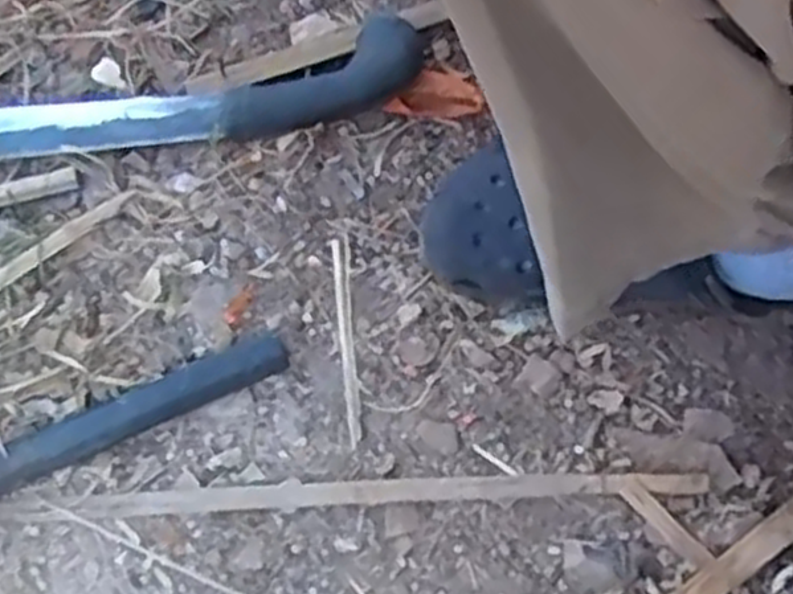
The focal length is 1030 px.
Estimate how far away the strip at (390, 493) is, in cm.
59.8
